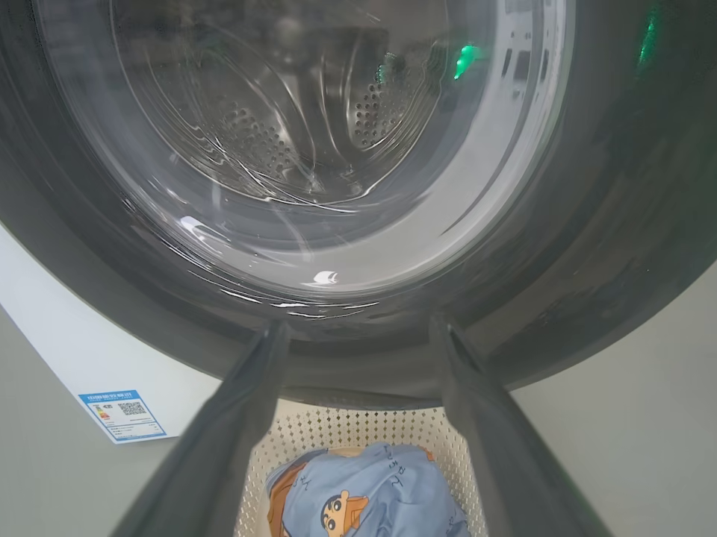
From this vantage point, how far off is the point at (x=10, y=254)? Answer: The camera is 30.0 cm from the point at (x=10, y=254).
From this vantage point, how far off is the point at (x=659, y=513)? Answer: The camera is 41.3 cm from the point at (x=659, y=513).
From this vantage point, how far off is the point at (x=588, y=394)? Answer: The camera is 54.5 cm from the point at (x=588, y=394).
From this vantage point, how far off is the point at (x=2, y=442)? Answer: The camera is 49.1 cm from the point at (x=2, y=442).
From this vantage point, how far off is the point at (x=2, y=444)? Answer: The camera is 49.0 cm from the point at (x=2, y=444).
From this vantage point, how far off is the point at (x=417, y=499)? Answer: The camera is 33.8 cm from the point at (x=417, y=499).
